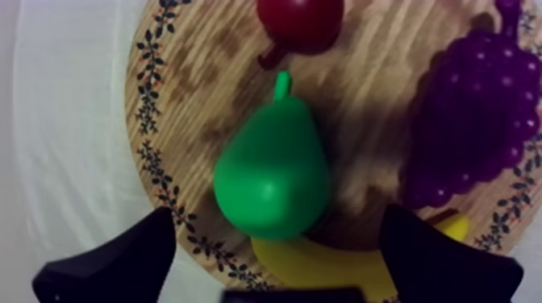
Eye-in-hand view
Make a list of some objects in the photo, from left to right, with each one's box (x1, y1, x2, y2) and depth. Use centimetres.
round wooden plate: [126, 0, 542, 290]; 22.1 cm
green toy pear: [214, 72, 330, 240]; 16.1 cm
yellow toy banana: [252, 214, 469, 301]; 19.3 cm
red toy cherry: [257, 0, 344, 69]; 15.7 cm
purple toy grapes: [402, 0, 542, 209]; 13.2 cm

